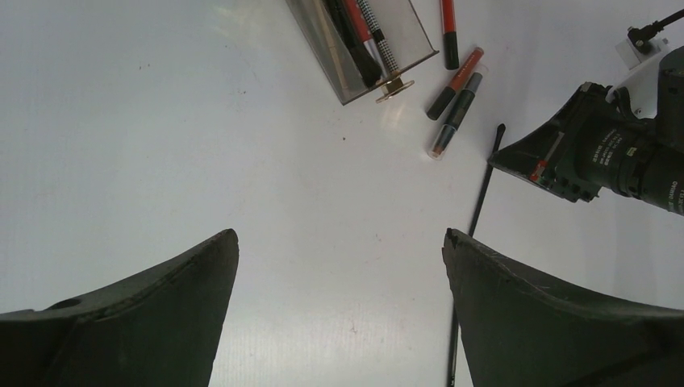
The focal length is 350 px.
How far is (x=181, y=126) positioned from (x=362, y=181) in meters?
0.17

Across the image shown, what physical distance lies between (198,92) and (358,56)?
0.15m

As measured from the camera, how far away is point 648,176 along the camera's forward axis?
0.25m

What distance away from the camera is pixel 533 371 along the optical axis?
0.257ft

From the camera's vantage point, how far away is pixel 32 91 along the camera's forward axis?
0.26m

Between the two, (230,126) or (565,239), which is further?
(565,239)

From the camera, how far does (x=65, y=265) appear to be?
264 mm

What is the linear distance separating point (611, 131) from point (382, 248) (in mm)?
222

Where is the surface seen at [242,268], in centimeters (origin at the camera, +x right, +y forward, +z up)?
(-9.1, 31.0, -6.6)

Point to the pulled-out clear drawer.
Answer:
(367, 49)

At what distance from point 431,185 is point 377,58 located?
0.14 m

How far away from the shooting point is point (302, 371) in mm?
329

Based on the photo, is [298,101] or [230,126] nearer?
[230,126]

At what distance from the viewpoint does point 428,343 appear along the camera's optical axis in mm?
378

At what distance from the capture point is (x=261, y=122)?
12.44 inches

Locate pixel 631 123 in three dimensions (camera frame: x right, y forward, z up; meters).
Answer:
(0.230, 0.274, 0.057)

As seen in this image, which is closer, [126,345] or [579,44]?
[126,345]

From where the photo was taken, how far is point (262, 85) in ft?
1.04
